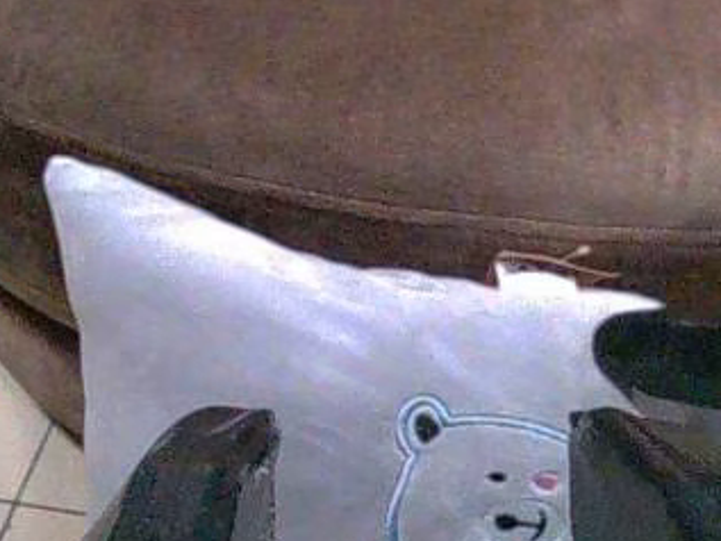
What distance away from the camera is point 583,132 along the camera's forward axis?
0.38 metres

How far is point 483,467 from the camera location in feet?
1.00

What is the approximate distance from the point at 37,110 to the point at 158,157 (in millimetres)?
63

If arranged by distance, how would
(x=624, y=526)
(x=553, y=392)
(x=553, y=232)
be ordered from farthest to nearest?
(x=553, y=232) → (x=553, y=392) → (x=624, y=526)

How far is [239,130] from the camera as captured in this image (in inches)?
15.32

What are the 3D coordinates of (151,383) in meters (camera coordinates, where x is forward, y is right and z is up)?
(0.339, -0.077, -0.042)

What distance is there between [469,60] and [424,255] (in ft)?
0.27

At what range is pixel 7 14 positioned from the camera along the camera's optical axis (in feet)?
1.38

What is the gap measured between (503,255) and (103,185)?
0.16 metres

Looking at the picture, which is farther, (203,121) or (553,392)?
(203,121)

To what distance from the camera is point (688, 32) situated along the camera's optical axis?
1.328ft

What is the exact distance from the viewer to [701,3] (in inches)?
16.40

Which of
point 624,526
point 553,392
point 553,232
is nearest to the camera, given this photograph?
point 624,526

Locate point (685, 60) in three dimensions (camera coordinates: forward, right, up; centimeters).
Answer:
(39.6, 13.5, 8.7)

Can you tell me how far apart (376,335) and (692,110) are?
17.1 cm

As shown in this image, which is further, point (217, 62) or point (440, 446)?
point (217, 62)

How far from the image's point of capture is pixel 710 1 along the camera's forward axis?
16.47 inches

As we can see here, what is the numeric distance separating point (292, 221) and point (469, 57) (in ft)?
0.33

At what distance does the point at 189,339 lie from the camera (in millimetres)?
328

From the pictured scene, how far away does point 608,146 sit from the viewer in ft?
1.23

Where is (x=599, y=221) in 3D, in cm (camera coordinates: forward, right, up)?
(37.6, 9.6, 1.9)

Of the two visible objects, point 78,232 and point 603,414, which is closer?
point 603,414

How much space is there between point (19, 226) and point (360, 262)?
0.631 feet
